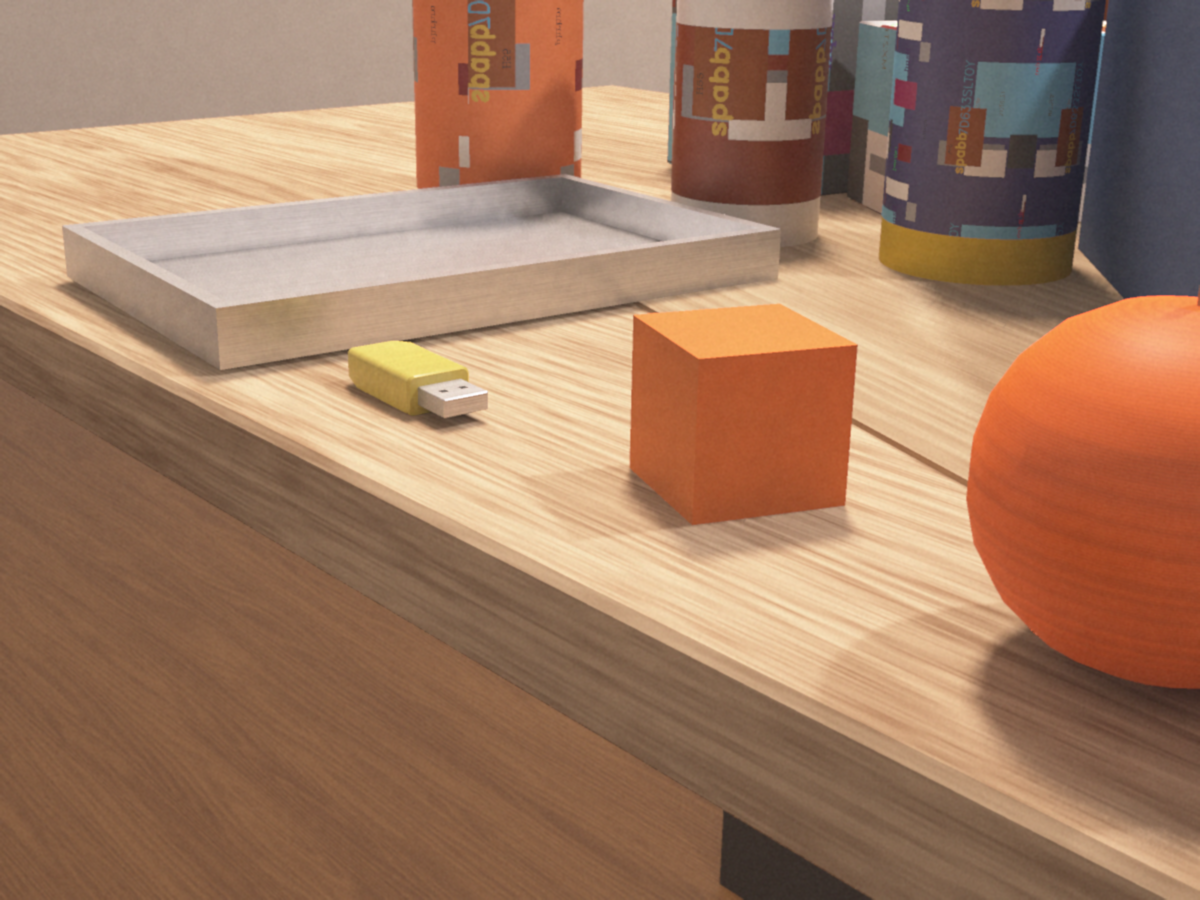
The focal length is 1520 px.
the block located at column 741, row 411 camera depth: 11.5 inches
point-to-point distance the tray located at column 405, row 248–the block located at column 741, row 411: 9.5 inches
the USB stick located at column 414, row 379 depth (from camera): 13.9 inches
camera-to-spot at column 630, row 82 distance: 149.2 inches
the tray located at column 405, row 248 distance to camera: 20.0 inches
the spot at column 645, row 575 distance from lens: 10.8 inches
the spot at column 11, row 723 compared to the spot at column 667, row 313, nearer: The spot at column 667, row 313
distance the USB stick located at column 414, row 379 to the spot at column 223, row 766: 50.5 inches
